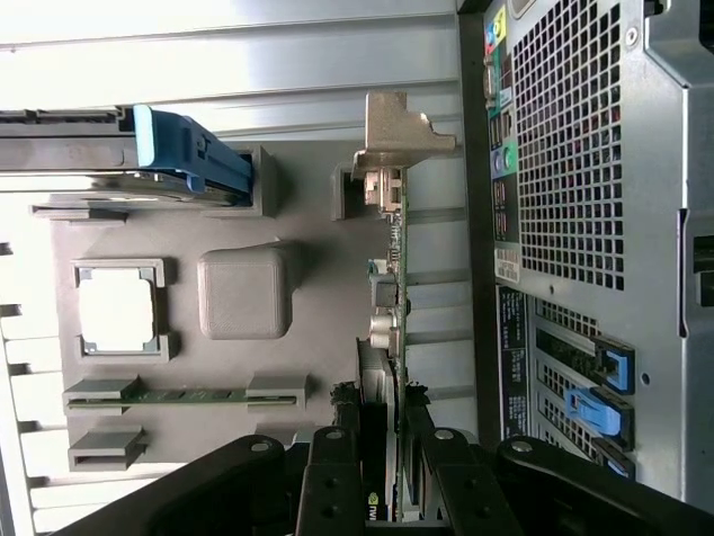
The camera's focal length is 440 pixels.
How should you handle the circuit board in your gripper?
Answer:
Gently, by its edges
what is distance of the spot at pixel column 250, row 241 to the camera
Answer:
Its depth is about 280 millimeters.
Is the spot at pixel column 158, row 320 at a shallower depth than the spot at pixel column 383, row 148? Yes or no?
Answer:
no
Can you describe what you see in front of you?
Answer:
My black gripper is holding a circuit board with a metal bracket upright. To the left are a square chip, a thin green board, a rounded grey block and a drive with a blue end. A metal computer case with a mesh panel and ports is on the right.
If I'm looking through this camera, how far away is the holder at column 246, row 293?
Answer:
It's roughly 141 millimeters from the lens.
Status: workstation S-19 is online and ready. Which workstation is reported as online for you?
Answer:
S-19
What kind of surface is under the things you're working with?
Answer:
A ribbed, silvery metal surface
